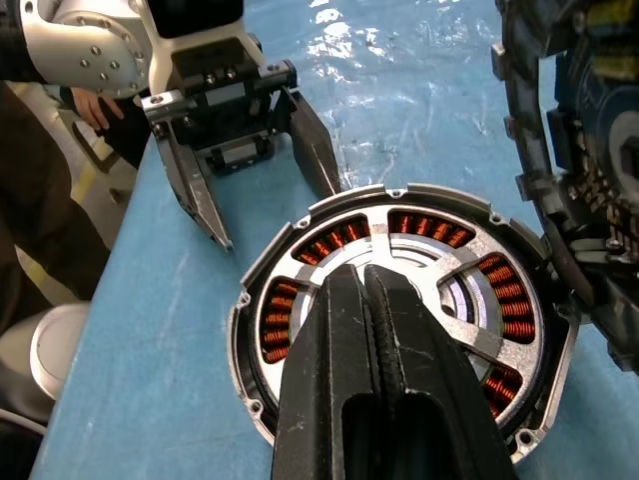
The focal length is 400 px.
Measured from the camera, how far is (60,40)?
0.763 feet

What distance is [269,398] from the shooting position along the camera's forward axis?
0.357ft

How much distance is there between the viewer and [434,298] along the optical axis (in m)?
0.111

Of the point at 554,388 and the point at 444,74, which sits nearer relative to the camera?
the point at 554,388

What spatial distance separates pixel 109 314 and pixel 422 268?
15.2 centimetres

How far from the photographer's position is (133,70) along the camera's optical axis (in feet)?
0.826

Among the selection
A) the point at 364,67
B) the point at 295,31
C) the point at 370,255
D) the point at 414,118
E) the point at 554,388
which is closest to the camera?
the point at 554,388

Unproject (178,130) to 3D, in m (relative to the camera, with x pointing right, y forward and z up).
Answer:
(-0.068, 0.196, 0.056)

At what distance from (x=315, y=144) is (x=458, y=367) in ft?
0.462

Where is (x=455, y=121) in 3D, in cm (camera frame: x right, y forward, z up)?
(7.8, 21.7, 6.7)

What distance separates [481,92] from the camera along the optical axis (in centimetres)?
22.9

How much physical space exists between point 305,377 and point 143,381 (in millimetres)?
124

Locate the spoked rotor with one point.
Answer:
(424, 290)

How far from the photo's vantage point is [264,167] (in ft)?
0.757

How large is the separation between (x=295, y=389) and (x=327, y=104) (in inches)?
8.97

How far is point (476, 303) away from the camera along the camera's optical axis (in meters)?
0.110

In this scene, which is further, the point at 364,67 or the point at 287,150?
the point at 364,67

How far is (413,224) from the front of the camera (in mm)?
131
